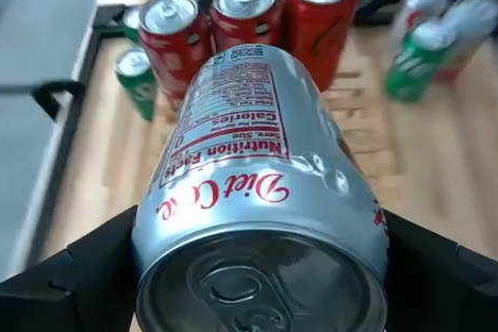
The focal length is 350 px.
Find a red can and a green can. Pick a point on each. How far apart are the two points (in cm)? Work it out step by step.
Red can: pixel (173, 23), depth ≈ 29.4 cm
Green can: pixel (420, 57), depth ≈ 47.5 cm
Offset across the image ≈ 32.0 cm
Depth offset = 47.5 - 29.4 = 18.1 cm
Total distance = sqrt(offset across the image^2 + depth offset^2) = sqrt(32.0^2 + 18.1^2) = 36.8 cm
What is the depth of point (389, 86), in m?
0.55
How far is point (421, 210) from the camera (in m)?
0.48
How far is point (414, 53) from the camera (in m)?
0.48
